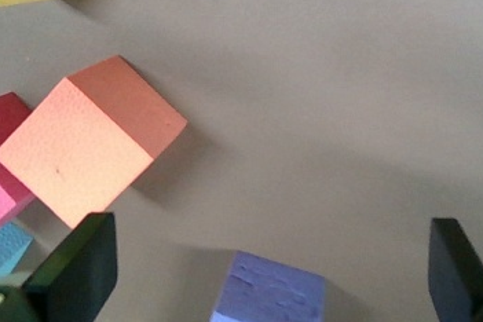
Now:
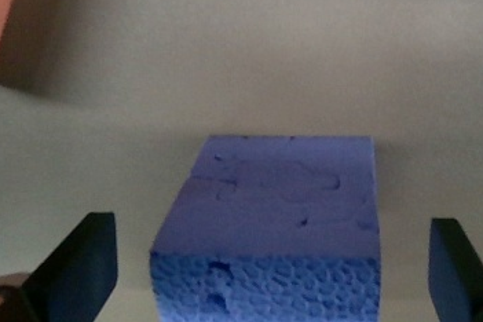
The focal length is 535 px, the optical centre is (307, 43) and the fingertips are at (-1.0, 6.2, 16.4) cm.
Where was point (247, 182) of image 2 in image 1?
[257, 286]
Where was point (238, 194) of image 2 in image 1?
[253, 292]
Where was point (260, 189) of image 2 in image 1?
[264, 292]
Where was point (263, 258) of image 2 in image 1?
out of view
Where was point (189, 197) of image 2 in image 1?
[228, 286]
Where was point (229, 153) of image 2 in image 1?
[248, 265]
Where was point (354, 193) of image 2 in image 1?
[311, 308]
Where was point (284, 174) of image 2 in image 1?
[277, 286]
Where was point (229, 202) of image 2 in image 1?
[250, 296]
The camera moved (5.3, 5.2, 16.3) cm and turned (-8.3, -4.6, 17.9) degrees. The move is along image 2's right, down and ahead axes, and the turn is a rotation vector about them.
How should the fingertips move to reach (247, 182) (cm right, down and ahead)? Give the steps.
In image 1: (257, 286)
Lens distortion: small
Without the rotation = (257, 286) rotated by (8.3, 4.6, -17.9) degrees = (362, 196)
Shift in x = 362 − 247 = 115 px
Pixels from centre = 362 − 307 = 55 px
Depth = (focal length × move right − pixels from centre × move ahead) ÷ shift = (535 × 5.3 − 55 × 16.3) ÷ 115 = (2835.5 − 896.5) ÷ 115 = 1939 ÷ 115 = 16.9 cm
Right of the camera = (x − centre x) × depth ÷ focal length = (247 − 307) × 16.9 ÷ 535 = -1.9 cm
Down from the camera = (y − centre y) × depth ÷ focal length = (182 − 43) × 16.9 ÷ 535 = 4.4 cm
From the fingertips = (right, down, depth) − fingertips = (-1.9, 4.4, 16.9) − (-1.0, 6.2, 16.4) = (-0.9, -1.8, 0.5) cm
Would the fingertips close on that exact spot? maybe
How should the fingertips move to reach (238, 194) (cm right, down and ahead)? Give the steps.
In image 1: (253, 292)
Lens distortion: small
Without the rotation = (253, 292) rotated by (8.3, 4.6, -17.9) degrees = (360, 202)
Shift in x = 360 − 238 = 122 px
Pixels from centre = 360 − 307 = 53 px
Depth = (focal length × move right − pixels from centre × move ahead) ÷ shift = (535 × 5.3 − 53 × 16.3) ÷ 122 = (2835.5 − 863.9) ÷ 122 = 1971.6 ÷ 122 = 16.2 cm
Right of the camera = (x − centre x) × depth ÷ focal length = (238 − 307) × 16.2 ÷ 535 = -2.1 cm
Down from the camera = (y − centre y) × depth ÷ focal length = (194 − 43) × 16.2 ÷ 535 = 4.6 cm
From the fingertips = (right, down, depth) − fingertips = (-2.1, 4.6, 16.2) − (-1.0, 6.2, 16.4) = (-1.1, -1.6, -0.2) cm
Would the fingertips close on that exact spot? maybe
